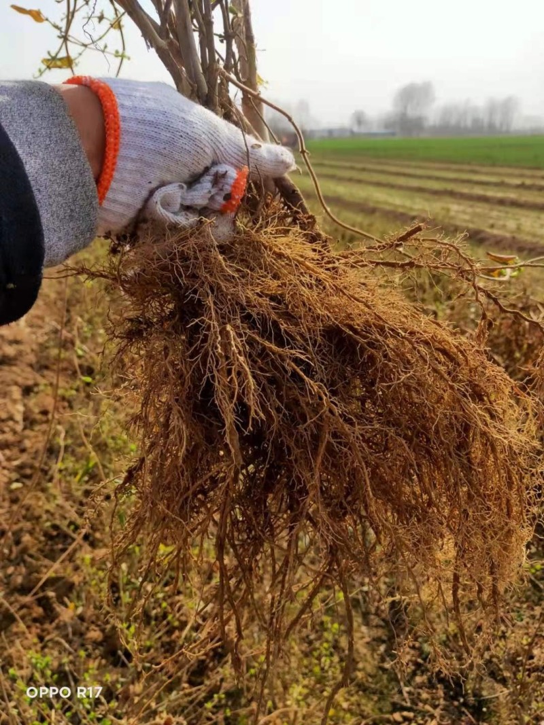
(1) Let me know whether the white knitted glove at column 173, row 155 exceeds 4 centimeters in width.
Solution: Yep
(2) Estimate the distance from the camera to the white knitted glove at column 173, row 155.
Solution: Roughly 49.7 centimeters
